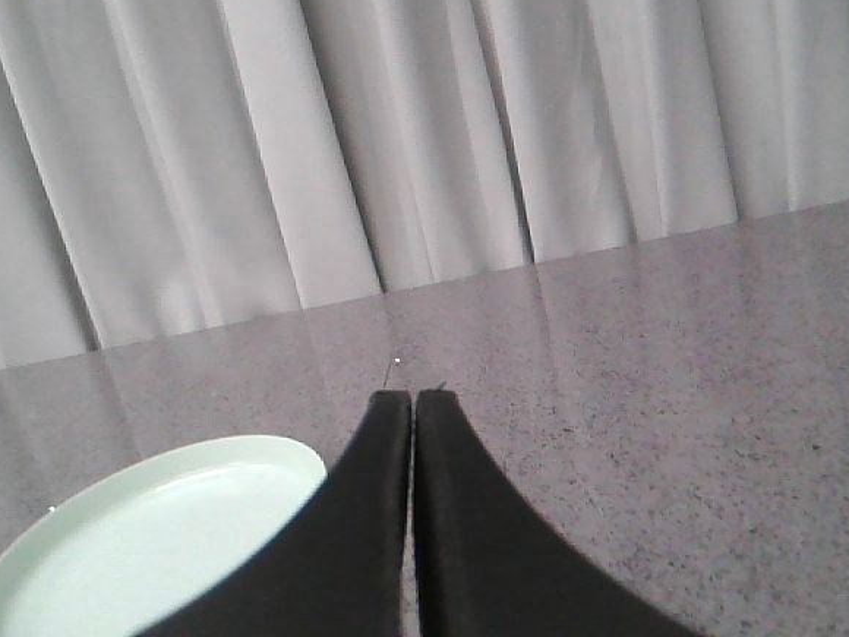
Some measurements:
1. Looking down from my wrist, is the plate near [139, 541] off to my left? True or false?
true
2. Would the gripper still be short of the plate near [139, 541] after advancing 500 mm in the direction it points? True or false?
false
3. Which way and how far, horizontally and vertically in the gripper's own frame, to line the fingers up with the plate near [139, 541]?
151 mm to the left, 227 mm down
